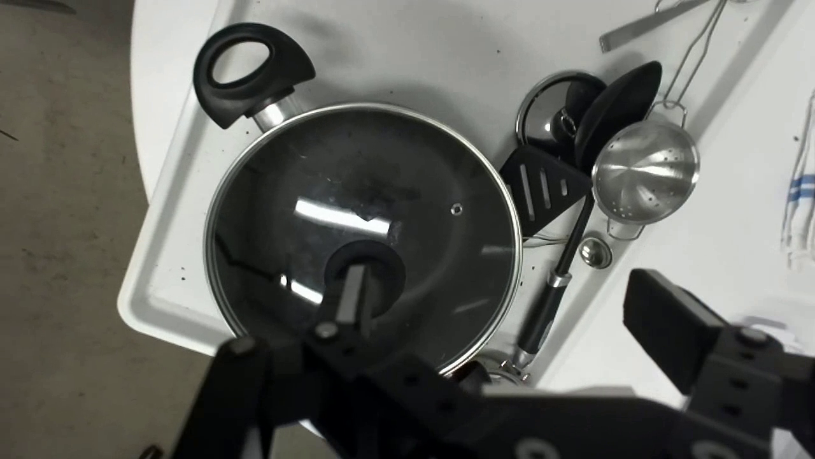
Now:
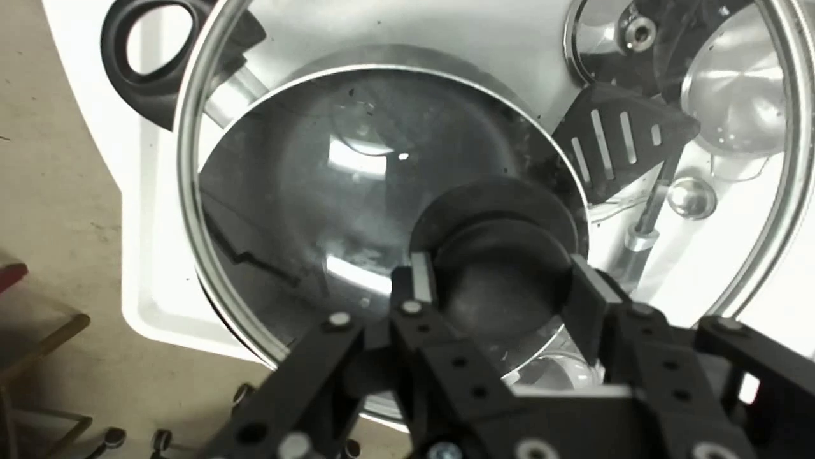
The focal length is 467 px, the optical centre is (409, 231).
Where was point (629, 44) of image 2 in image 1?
[559, 133]
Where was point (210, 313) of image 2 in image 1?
[193, 314]
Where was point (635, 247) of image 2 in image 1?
[554, 284]
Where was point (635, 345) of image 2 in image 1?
on the gripper
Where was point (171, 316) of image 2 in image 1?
[157, 312]
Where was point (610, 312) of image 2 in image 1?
on the gripper
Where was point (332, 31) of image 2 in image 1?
[354, 91]
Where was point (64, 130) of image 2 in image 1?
[21, 153]
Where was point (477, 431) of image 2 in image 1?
on the gripper
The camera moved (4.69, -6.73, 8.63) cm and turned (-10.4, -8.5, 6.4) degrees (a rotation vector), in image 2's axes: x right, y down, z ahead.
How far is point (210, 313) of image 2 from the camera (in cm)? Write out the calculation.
In image 1: (193, 314)
Lens distortion: small
With the camera's turn undone = (193, 314) rotated by (10.4, 8.5, -6.4) degrees = (280, 244)
Parallax in x = 280 − 210 = 70 px
Pixels from centre = 280 − 409 = -129 px
Depth = (focal length × move right − pixels from centre × move ahead) ÷ parallax = (467 × 4.69 − (-129) × 8.63) ÷ 70 = (2190.23 − (-1113.27)) ÷ 70 = 3303.5 ÷ 70 = 47.2 cm
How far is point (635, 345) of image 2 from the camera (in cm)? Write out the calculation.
In image 1: it moves with the camera, so can't triangulate
Depth by eye ≈ 10.4 cm
